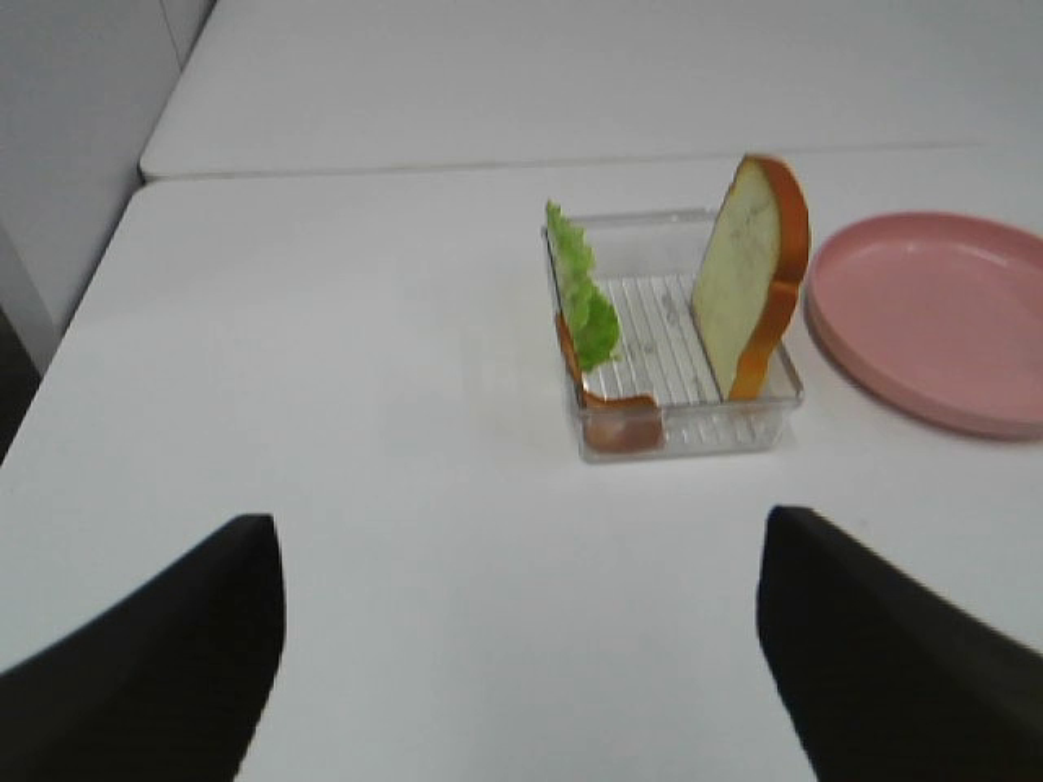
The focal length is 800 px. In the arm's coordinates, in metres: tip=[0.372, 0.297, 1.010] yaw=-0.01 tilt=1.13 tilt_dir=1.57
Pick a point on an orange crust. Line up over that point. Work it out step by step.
Orange crust: at (794, 232)
Spot straight below the gripper: below the picture
Error right in the picture ≈ 0.152 m
Error up in the picture ≈ 0.294 m
Picture right, in the arm's axes = (cos(yaw), sin(yaw)) = (cos(-0.01), sin(-0.01)) = (1.000, -0.010)
Picture up, in the arm's axes = (-sin(yaw), cos(yaw)) = (0.010, 1.000)
Move = error right · picture right + error up · picture up = 0.152 · (1.000, -0.010) + 0.294 · (0.010, 1.000) = (0.155, 0.292) m
Target = tip + move = (0.372, 0.297) + (0.155, 0.292) = (0.527, 0.589) m
Length of the move = √(0.155² + 0.292²) = 0.331 m
Lined up before moving (within 0.02 m)? 0.331 ≥ 0.02, so no
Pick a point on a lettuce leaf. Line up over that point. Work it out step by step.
Lettuce leaf: at (592, 321)
Spot straight below the gripper: below the picture
Error right in the picture ≈ 0.051 m
Error up in the picture ≈ 0.321 m
Picture right, in the arm's axes = (cos(yaw), sin(yaw)) = (cos(-0.01), sin(-0.01)) = (1.000, -0.010)
Picture up, in the arm's axes = (-sin(yaw), cos(yaw)) = (0.010, 1.000)
Move = error right · picture right + error up · picture up = 0.051 · (1.000, -0.010) + 0.321 · (0.010, 1.000) = (0.054, 0.320) m
Target = tip + move = (0.372, 0.297) + (0.054, 0.320) = (0.426, 0.617) m
Length of the move = √(0.054² + 0.320²) = 0.325 m
Lined up before moving (within 0.02 m)? 0.325 ≥ 0.02, so no
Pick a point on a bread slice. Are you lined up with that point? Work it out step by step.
Bread slice: at (755, 261)
Spot straight below the gripper: below the picture
Error right in the picture ≈ 0.141 m
Error up in the picture ≈ 0.307 m
Picture right, in the arm's axes = (cos(yaw), sin(yaw)) = (cos(-0.01), sin(-0.01)) = (1.000, -0.010)
Picture up, in the arm's axes = (-sin(yaw), cos(yaw)) = (0.010, 1.000)
Move = error right · picture right + error up · picture up = 0.141 · (1.000, -0.010) + 0.307 · (0.010, 1.000) = (0.144, 0.306) m
Target = tip + move = (0.372, 0.297) + (0.144, 0.306) = (0.516, 0.603) m
Length of the move = √(0.144² + 0.306²) = 0.338 m
Lined up (within 0.02 m)? 0.338 ≥ 0.02, so no
